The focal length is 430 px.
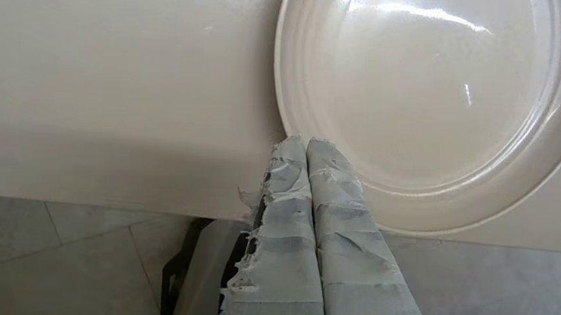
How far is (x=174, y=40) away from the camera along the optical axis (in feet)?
0.72

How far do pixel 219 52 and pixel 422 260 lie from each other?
4.408 feet

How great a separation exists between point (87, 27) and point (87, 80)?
26 mm

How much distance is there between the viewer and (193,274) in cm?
97.7

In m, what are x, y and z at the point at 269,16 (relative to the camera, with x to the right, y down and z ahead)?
(-0.006, -0.075, 0.228)

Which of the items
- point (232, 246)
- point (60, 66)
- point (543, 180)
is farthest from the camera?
point (232, 246)

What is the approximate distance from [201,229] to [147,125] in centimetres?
78.2

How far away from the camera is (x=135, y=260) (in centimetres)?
118.7

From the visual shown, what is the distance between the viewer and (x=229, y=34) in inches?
8.89

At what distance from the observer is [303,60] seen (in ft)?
0.77

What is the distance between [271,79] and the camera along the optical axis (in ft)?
0.78

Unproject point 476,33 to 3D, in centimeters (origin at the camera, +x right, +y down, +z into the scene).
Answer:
(11.8, -7.4, 26.0)

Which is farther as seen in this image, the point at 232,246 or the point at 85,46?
the point at 232,246

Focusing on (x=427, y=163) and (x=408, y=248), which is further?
(x=408, y=248)

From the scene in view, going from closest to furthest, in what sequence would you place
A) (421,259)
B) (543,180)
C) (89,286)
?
(543,180), (89,286), (421,259)

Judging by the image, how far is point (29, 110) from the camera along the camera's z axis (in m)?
0.21

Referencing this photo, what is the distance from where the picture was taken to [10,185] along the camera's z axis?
0.21 m

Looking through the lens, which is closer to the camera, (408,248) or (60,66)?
(60,66)

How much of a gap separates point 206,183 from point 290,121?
0.06 meters

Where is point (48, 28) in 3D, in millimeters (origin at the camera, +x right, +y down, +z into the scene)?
(-112, -62, 204)

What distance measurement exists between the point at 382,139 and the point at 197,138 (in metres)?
0.11

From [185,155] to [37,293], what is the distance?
1169 mm

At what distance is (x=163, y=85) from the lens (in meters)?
0.22
